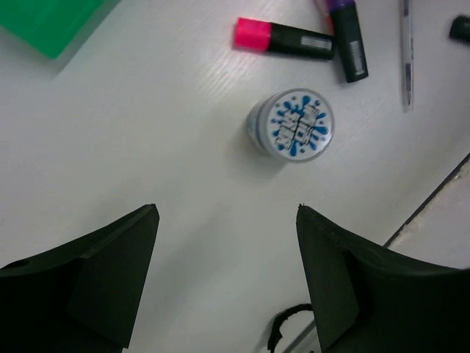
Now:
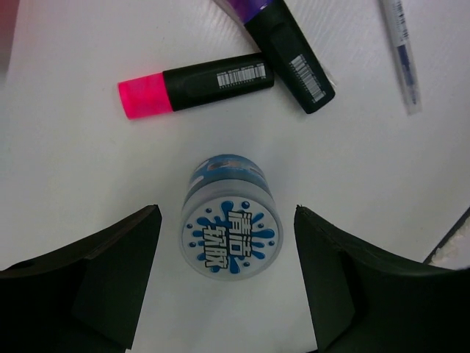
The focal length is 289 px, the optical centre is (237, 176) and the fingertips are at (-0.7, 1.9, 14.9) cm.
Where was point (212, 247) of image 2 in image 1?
[286, 128]
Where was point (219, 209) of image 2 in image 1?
[301, 99]
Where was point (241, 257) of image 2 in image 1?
[301, 143]
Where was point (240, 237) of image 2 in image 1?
[306, 126]
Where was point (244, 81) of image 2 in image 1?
[317, 48]
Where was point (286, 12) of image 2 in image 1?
[356, 12]
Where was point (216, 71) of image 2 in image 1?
[302, 34]
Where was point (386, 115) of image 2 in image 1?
[391, 107]
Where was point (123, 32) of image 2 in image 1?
out of view
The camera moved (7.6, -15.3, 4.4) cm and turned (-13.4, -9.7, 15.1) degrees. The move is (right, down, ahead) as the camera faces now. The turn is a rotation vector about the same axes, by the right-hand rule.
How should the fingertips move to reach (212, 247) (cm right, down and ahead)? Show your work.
Same point in image 1: (286, 128)
Lens distortion: small
Without the rotation = (286, 128) rotated by (13.4, 9.7, -15.1) degrees = (318, 31)
Disparity in y = 31 - 247 = -216 px
Pixels from centre = 31 - 176 = -145 px
Depth = (focal length * move down - pixels from centre * move ahead) / disparity = (289 * (-15.3) - (-145) * 4.4) / (-216) = (-4421.7 - (-638)) / (-216) = -3783.7 / (-216) = 17.5 cm
Right of the camera = (x - centre x) * depth / focal length = (212 - 237) * 17.5 / 289 = -1.5 cm
Down from the camera = (y - centre y) * depth / focal length = (247 - 176) * 17.5 / 289 = 4.3 cm
Offset = (right, down, depth) - fingertips = (-1.5, 4.3, 17.5) - (-0.7, 1.9, 14.9) = (-0.8, 2.4, 2.6) cm
Between the fingers? no
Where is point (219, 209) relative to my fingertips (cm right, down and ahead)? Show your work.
Same point in image 1: (301, 99)
Lens distortion: small
Without the rotation = (301, 99) rotated by (13.4, 9.7, -15.1) degrees = (328, -10)
Disparity in y = -10 - 209 = -219 px
Pixels from centre = -10 - 176 = -186 px
Depth = (focal length * move down - pixels from centre * move ahead) / disparity = (289 * (-15.3) - (-186) * 4.4) / (-219) = (-4421.7 - (-818.4)) / (-219) = -3603.3 / (-219) = 16.5 cm
Right of the camera = (x - centre x) * depth / focal length = (219 - 237) * 16.5 / 289 = -1.0 cm
Down from the camera = (y - centre y) * depth / focal length = (209 - 176) * 16.5 / 289 = 1.9 cm
Offset = (right, down, depth) - fingertips = (-1.0, 1.9, 16.5) - (-0.7, 1.9, 14.9) = (-0.3, 0.0, 1.6) cm
Between the fingers? maybe
